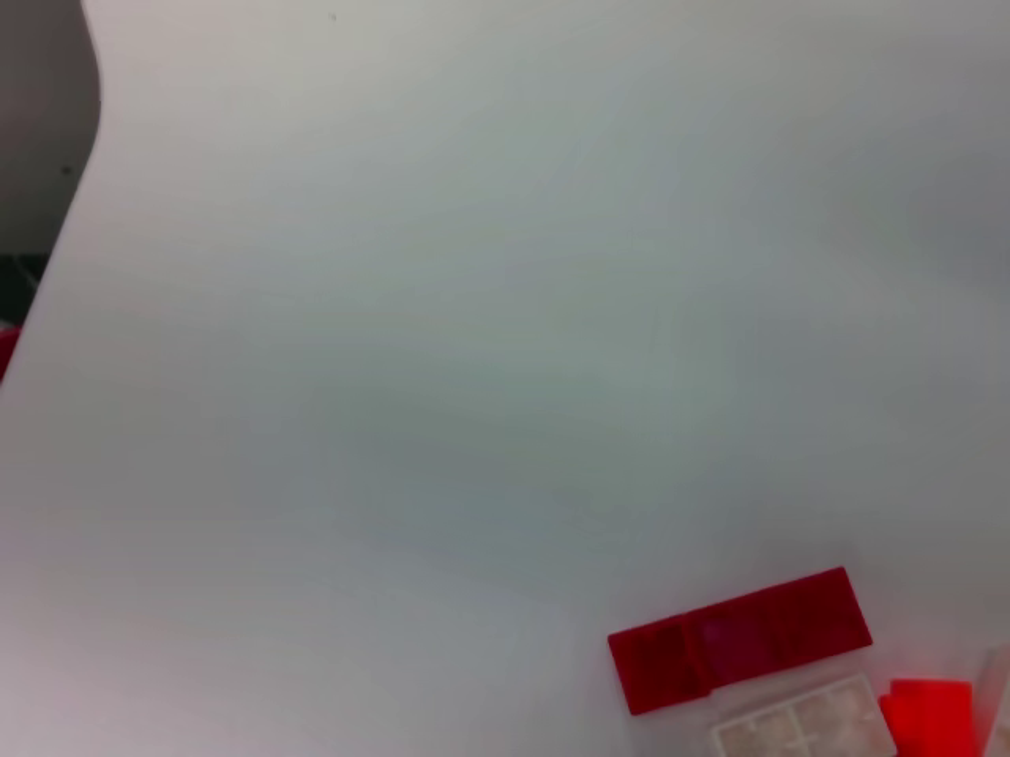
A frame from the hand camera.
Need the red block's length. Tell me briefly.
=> close to 5.0 cm
